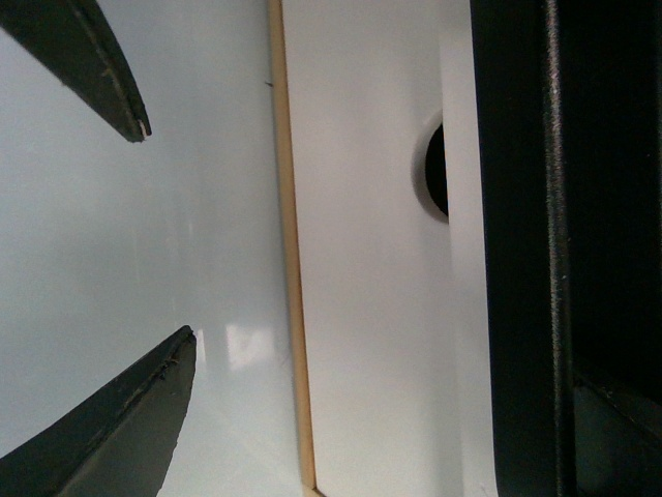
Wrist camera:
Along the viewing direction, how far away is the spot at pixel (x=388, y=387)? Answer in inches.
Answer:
6.5
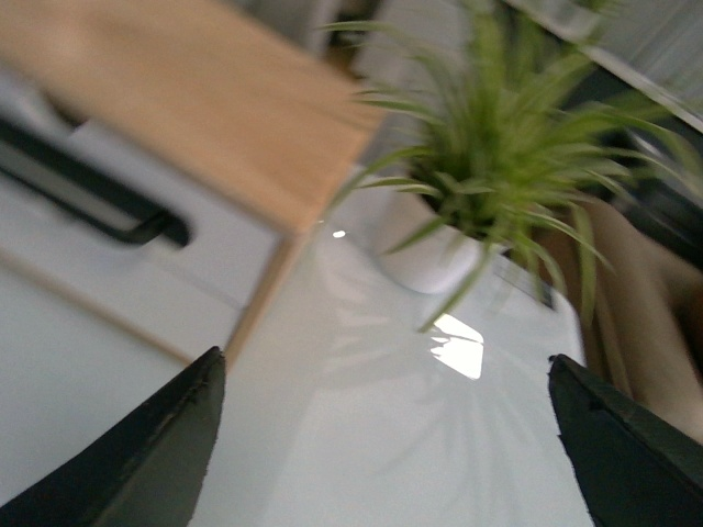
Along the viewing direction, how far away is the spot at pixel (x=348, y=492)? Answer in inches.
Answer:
15.6
